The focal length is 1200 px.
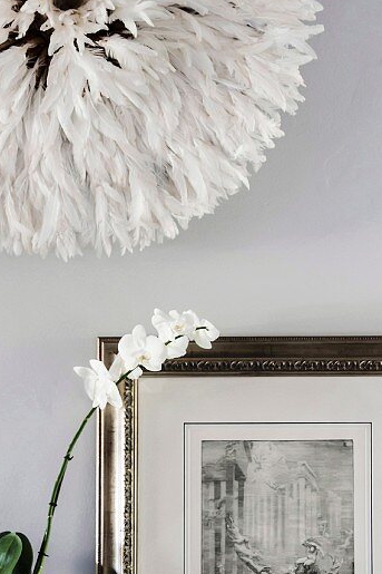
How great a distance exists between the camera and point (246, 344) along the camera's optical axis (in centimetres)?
181

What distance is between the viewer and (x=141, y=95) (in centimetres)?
167

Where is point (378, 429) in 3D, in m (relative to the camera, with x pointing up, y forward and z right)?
(-0.22, 1.82, 0.28)

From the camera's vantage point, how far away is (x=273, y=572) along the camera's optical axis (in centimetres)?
178

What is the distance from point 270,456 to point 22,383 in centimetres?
39

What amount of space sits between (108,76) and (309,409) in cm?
58

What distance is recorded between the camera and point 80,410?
1822 mm

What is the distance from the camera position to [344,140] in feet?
6.25

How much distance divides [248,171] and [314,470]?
47cm

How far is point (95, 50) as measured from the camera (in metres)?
1.64

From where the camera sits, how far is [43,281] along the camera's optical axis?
1.85m

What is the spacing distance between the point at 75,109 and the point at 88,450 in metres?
0.52

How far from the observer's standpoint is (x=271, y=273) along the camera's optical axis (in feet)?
6.12

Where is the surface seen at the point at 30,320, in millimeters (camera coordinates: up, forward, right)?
(-51, 1840, -247)

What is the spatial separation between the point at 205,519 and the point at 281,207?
19.5 inches

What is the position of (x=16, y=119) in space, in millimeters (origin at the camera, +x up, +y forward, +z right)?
(232, 1669, -243)

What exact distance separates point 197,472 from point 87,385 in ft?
0.72

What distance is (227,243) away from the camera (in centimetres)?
187
